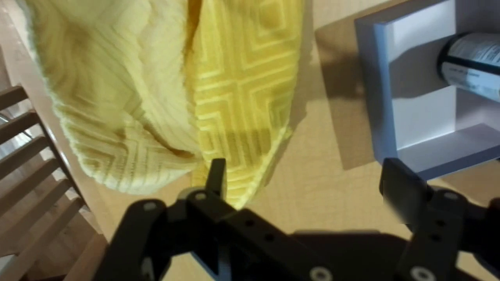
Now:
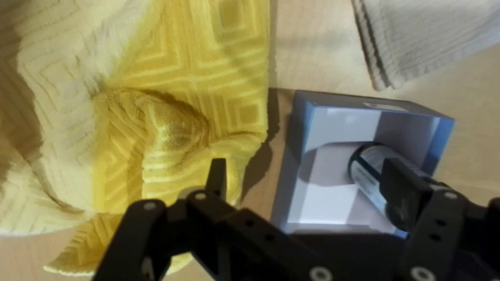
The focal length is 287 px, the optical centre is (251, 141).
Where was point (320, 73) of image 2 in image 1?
out of view
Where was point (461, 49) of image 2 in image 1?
out of view
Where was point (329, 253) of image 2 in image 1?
on the gripper
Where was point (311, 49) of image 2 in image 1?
out of view
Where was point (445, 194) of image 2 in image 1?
on the gripper
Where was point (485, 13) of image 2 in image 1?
out of view
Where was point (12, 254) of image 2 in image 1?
hidden
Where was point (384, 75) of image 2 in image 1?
out of view
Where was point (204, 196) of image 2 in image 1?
on the gripper
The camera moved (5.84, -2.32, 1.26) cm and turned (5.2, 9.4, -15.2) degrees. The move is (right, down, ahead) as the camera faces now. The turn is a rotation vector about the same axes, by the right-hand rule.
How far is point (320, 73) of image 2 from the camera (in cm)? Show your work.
Match in image 1: out of view, so can't triangulate
Depth ≈ 26.4 cm
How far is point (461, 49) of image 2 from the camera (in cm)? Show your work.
Match in image 1: out of view, so can't triangulate
Depth ≈ 26.3 cm
